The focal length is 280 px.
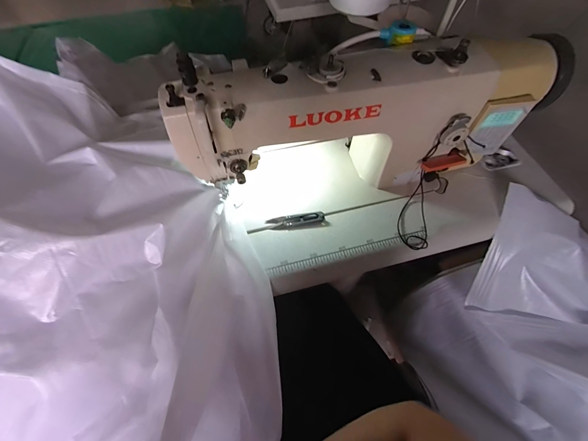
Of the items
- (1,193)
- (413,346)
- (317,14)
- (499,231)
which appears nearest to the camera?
(1,193)

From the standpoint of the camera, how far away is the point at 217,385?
39.5 centimetres

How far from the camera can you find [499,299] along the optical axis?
0.569 metres

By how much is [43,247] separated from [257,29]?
2.186 meters

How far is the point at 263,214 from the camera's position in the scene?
53.5 cm

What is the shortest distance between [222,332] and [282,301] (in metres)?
0.452

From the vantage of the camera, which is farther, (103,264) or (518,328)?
(518,328)

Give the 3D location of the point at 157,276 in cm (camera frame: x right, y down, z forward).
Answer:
(-20.6, 8.4, 42.7)

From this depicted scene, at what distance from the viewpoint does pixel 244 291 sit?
0.432 meters

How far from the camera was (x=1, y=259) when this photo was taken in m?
0.332

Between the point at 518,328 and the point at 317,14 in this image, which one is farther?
the point at 317,14

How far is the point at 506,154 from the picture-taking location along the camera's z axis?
598 millimetres

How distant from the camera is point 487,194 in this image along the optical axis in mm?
527

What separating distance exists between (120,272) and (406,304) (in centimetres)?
68.4

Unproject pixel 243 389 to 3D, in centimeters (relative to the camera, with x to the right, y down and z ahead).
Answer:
(-7.0, 23.3, 39.1)

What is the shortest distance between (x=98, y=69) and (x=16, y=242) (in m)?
1.025

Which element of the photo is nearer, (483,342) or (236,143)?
(236,143)

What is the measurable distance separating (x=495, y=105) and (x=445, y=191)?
0.170m

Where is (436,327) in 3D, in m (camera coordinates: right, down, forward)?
(0.334, 0.251, 0.665)

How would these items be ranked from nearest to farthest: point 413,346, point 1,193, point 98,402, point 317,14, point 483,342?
point 1,193 → point 98,402 → point 483,342 → point 413,346 → point 317,14

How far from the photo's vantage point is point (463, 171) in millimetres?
568

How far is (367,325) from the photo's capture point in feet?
3.930

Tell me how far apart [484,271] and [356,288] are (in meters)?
0.729
